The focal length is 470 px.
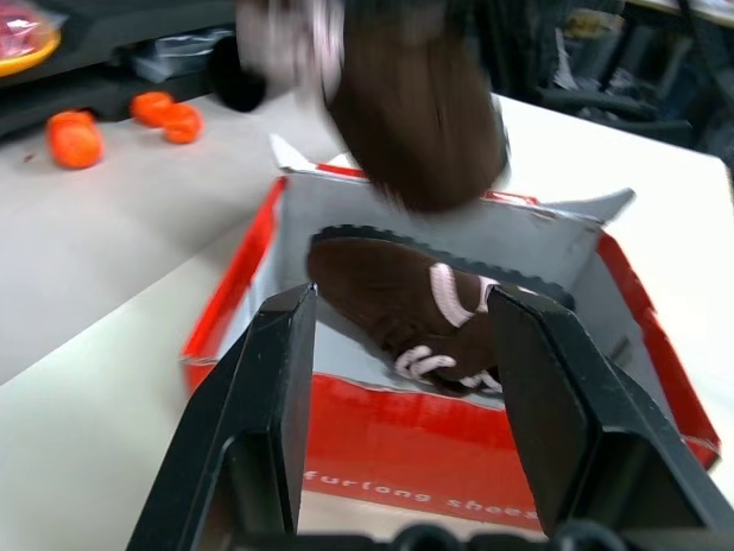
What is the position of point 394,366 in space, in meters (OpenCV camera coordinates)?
(0.015, 0.049, 0.252)

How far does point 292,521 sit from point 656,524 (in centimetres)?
4.9

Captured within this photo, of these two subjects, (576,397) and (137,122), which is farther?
(137,122)

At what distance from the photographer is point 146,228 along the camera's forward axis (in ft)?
1.10

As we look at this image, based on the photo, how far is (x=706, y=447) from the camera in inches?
6.02

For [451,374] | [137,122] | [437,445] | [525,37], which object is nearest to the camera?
[437,445]

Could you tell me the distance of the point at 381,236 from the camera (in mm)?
251

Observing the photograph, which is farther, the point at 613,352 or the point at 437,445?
the point at 613,352

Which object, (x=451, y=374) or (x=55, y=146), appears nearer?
(x=451, y=374)

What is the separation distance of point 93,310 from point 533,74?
0.97m

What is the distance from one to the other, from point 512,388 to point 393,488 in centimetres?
11.9

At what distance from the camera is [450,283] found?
234mm

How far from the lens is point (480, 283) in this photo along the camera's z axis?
0.776 ft

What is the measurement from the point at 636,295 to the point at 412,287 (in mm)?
108

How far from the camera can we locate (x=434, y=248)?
275 mm

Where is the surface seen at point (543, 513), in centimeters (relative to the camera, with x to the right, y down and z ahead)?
(2.7, 3.7, 7.1)

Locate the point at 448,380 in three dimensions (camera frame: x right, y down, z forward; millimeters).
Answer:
(41, 53, 234)

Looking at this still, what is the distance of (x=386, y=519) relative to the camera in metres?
0.20

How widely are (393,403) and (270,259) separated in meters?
0.12

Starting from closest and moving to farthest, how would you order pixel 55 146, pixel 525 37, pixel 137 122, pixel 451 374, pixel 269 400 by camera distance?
pixel 269 400 < pixel 451 374 < pixel 55 146 < pixel 137 122 < pixel 525 37

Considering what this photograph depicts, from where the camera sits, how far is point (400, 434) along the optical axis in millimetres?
161

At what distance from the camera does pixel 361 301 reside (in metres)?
0.24
